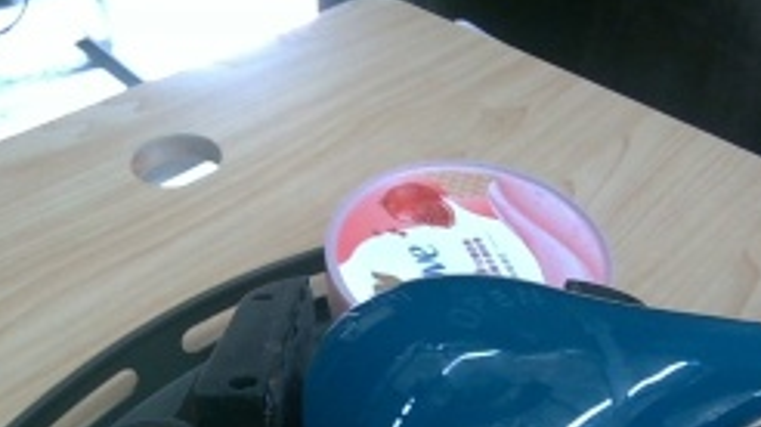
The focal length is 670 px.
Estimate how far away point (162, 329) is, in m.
0.245
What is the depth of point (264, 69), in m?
0.447
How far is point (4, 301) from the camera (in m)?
0.301
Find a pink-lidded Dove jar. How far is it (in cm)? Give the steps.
Pixel: (440, 218)
Edge pixels: (327, 245), (582, 216)
Span in pixels = √((582 − 327)² + (245 − 216)²) = 257 px
Actual span ≈ 9.1 cm
Distance = focal length × actual span ÷ span in pixels = 670 × 9.1 ÷ 257 = 23.7 cm
